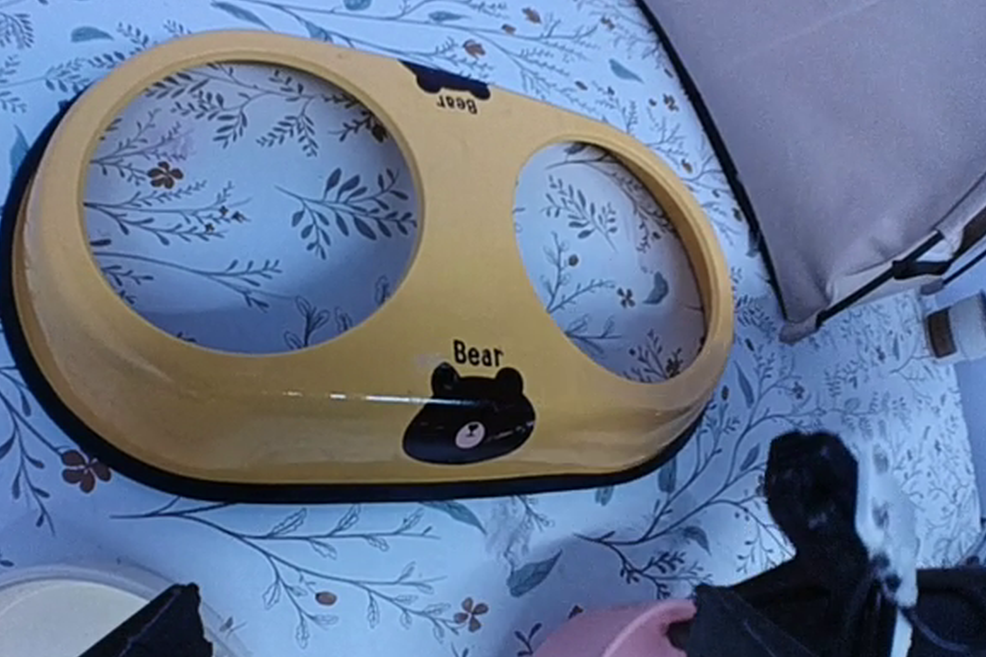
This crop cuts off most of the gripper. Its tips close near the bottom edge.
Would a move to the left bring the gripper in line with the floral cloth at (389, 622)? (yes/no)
Yes
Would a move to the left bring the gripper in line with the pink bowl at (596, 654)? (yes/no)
No
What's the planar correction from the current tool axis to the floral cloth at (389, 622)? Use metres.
The in-plane displacement from the gripper axis to the floral cloth at (389, 622) amounts to 0.023 metres to the left and 0.107 metres down.
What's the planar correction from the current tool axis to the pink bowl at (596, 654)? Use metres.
Aligning the claw with the pink bowl at (596, 654) in the gripper's frame takes 0.054 metres to the right and 0.097 metres down.
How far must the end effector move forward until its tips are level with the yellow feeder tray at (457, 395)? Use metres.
Approx. 0.111 metres.
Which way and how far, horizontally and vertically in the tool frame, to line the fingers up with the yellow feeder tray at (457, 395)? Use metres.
It's 0.003 metres to the right and 0.020 metres down in the gripper's frame.
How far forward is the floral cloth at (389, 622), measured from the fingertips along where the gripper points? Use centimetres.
Around 7.8 centimetres to go.
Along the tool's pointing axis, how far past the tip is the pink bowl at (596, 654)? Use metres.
Approximately 0.054 metres.
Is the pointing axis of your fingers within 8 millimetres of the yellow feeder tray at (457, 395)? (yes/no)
No
